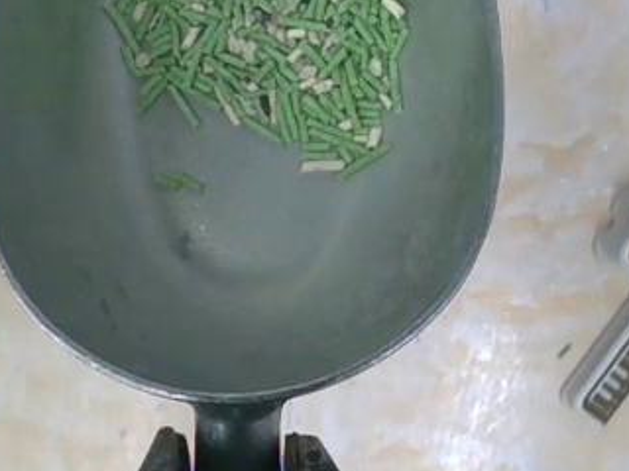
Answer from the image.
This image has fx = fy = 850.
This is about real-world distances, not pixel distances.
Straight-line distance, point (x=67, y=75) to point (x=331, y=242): 5.2 centimetres.
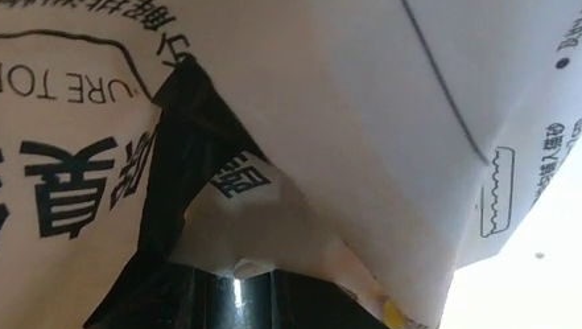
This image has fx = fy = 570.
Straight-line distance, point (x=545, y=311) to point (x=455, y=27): 10.8 centimetres.
